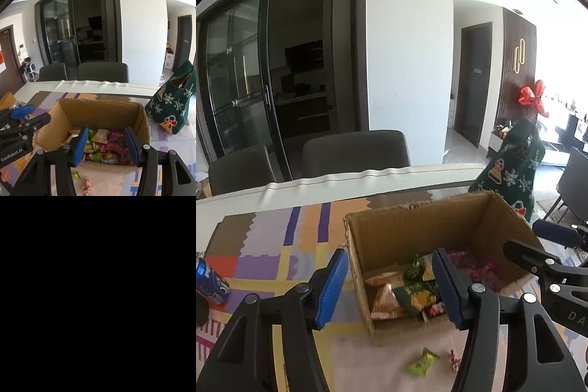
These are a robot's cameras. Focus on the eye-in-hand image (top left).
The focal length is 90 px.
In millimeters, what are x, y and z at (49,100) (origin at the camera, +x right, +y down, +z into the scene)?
(-297, 14, 518)

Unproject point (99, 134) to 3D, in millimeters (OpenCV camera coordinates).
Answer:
(3, 112, 269)

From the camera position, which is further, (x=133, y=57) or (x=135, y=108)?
(x=133, y=57)

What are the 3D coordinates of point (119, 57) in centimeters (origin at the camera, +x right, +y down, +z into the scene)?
(28.5, -55.8, 115.7)

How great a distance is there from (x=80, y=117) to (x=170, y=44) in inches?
153.25

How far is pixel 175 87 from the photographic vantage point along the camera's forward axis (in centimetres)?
19.5

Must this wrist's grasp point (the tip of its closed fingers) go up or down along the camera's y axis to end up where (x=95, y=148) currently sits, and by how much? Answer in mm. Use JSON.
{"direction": "down", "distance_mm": 104}

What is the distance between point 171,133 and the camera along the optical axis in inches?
9.49

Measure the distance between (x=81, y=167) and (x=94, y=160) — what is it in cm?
5.6

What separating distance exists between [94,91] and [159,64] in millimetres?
1081

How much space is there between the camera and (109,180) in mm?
184

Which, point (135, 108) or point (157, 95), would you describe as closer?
point (135, 108)

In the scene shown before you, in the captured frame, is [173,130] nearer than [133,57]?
Yes

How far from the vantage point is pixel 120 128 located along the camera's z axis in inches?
11.04

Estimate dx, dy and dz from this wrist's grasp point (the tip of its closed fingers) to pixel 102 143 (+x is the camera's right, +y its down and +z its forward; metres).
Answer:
(-0.002, 0.091, 0.126)

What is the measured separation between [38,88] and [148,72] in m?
1.356

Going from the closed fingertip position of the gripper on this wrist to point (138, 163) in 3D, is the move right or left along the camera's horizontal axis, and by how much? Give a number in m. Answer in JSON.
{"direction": "right", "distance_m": 0.019}

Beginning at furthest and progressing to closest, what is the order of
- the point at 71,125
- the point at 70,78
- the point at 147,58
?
1. the point at 70,78
2. the point at 147,58
3. the point at 71,125

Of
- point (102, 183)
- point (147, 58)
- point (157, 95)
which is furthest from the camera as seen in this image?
point (147, 58)

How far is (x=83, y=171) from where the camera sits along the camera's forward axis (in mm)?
213

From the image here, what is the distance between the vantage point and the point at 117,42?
3.482 ft

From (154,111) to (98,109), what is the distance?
20.4 centimetres

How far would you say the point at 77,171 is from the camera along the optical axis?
205 millimetres

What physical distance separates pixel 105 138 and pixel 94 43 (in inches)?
127.99

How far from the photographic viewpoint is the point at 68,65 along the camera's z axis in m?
1.652

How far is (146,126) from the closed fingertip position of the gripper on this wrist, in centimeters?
8.7

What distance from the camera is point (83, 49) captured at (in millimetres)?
3057
